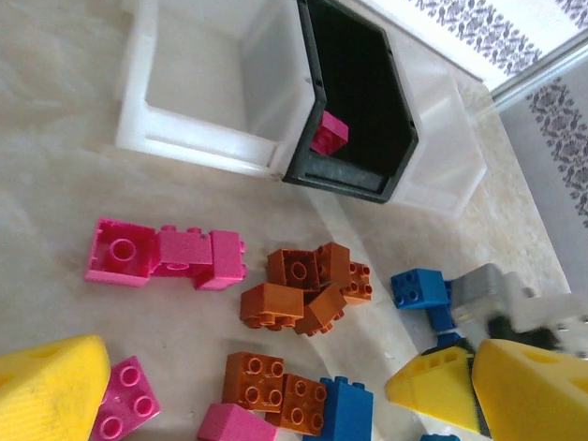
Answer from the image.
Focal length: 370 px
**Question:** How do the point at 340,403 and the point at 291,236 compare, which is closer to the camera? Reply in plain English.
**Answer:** The point at 340,403 sits closer.

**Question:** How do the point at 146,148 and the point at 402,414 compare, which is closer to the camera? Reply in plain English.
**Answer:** The point at 146,148 sits closer.

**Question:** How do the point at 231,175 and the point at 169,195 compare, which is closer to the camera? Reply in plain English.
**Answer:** The point at 169,195 sits closer.

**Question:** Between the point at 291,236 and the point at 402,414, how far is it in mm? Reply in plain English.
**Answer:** They're about 173 mm apart.

